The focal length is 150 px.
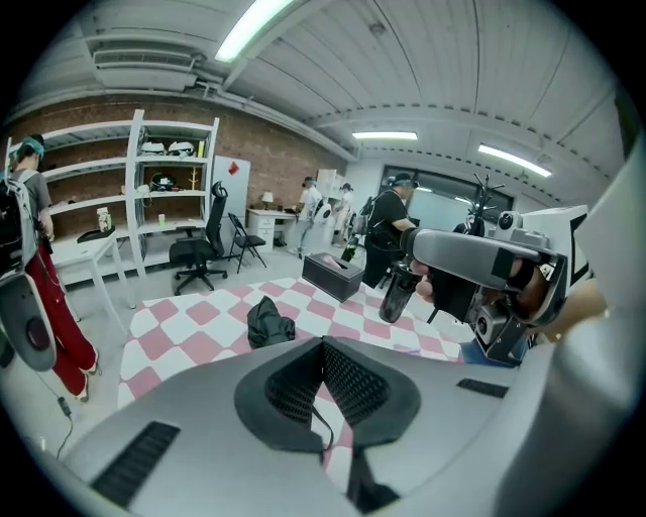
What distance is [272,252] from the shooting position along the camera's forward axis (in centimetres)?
285.2

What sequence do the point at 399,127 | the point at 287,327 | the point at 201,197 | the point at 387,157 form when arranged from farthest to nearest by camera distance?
1. the point at 387,157
2. the point at 399,127
3. the point at 201,197
4. the point at 287,327

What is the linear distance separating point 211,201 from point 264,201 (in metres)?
1.264

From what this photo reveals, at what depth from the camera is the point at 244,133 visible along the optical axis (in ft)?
6.953

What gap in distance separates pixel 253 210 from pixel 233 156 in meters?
1.081

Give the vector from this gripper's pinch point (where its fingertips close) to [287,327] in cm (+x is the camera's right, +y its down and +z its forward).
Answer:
(-8.9, 9.8, 21.3)

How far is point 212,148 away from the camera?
1424 millimetres

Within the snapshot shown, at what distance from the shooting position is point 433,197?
3510 mm

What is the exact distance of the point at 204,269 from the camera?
1551mm

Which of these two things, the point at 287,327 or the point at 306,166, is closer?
the point at 287,327

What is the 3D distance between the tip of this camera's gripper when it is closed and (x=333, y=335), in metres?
0.298

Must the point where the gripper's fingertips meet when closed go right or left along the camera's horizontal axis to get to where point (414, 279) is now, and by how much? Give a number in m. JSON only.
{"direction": "right", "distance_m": 0.242}

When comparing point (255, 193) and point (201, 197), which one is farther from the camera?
point (255, 193)

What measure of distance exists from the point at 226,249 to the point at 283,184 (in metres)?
1.917

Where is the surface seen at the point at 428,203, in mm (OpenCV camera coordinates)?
(2938, -1591, 3617)

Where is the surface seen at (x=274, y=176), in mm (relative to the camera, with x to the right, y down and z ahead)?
(-1035, -1787, 2912)

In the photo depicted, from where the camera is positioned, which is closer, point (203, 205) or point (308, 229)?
point (203, 205)

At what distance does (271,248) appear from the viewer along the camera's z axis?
2.868m

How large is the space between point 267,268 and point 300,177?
240.4 centimetres

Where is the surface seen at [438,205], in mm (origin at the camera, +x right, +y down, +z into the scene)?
(3179, -1515, 3481)

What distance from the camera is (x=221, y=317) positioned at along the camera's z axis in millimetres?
338

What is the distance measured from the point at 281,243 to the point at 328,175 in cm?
203.7

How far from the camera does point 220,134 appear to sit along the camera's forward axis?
1.849 metres

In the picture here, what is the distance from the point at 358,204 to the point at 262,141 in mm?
3108

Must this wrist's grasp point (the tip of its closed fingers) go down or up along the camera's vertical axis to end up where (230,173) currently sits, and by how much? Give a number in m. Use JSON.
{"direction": "up", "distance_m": 1.292}

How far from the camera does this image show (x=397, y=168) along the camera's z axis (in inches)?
146.34

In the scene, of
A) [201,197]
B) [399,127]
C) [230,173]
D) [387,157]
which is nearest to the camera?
[230,173]
